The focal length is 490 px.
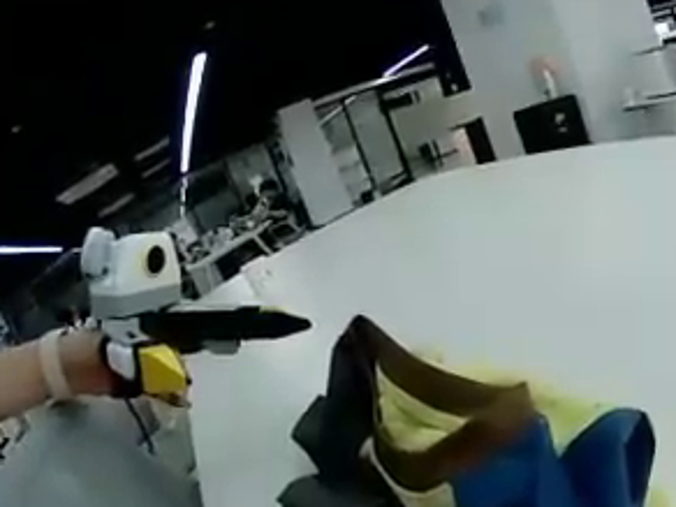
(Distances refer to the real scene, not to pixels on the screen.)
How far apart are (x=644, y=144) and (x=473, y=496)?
1.144m

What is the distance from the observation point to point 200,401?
0.648 m

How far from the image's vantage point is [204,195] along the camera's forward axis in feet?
21.148

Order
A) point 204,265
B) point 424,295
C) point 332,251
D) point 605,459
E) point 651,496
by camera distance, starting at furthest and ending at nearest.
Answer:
point 204,265, point 332,251, point 424,295, point 651,496, point 605,459

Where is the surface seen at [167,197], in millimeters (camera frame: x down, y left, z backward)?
(-809, 2378, -6421)

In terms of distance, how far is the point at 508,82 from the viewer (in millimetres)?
2999

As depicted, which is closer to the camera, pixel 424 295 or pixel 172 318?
pixel 172 318

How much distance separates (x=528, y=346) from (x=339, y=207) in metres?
6.259

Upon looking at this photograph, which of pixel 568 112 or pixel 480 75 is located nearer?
pixel 568 112

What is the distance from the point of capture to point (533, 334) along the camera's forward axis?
1.249 feet

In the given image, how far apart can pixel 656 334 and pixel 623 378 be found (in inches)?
2.23

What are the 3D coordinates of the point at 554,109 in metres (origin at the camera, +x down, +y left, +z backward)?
(-0.858, -1.156, -2.513)

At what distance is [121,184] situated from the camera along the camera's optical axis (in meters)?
6.238

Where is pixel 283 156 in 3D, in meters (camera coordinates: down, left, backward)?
(-1.295, 0.786, -6.512)

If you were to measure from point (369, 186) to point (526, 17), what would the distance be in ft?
13.450

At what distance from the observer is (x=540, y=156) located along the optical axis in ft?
4.548

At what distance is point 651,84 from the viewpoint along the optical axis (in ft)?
7.089

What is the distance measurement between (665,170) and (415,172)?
19.027ft

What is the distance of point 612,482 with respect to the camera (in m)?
0.128

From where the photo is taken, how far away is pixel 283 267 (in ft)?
4.633

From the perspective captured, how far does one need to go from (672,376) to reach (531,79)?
2.985m

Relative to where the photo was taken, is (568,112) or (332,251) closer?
(332,251)

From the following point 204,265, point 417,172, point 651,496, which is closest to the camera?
point 651,496
